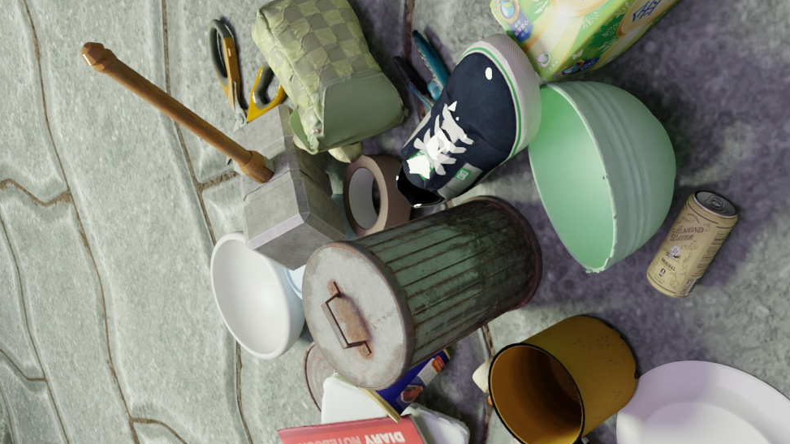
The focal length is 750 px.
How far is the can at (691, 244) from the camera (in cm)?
57.9
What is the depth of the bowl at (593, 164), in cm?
57.6
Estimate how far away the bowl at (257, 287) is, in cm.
100.3
